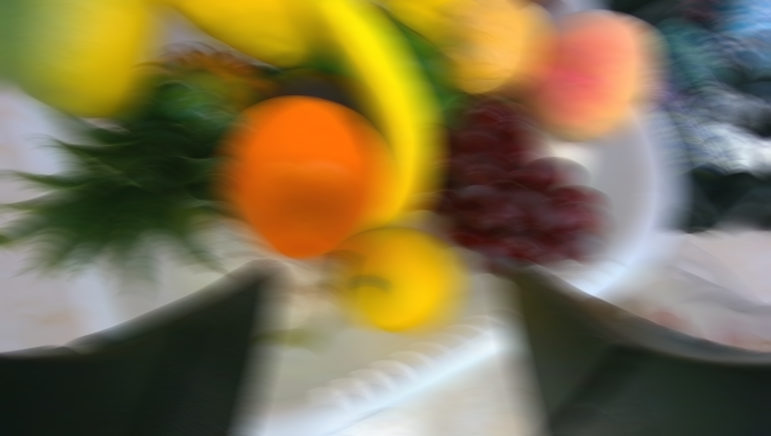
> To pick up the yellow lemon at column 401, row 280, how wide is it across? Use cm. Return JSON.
{"result_cm": 6.6}
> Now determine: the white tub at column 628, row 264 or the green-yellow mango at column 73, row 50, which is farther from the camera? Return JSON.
{"result": "white tub"}
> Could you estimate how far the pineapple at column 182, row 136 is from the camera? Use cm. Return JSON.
{"result_cm": 20.5}
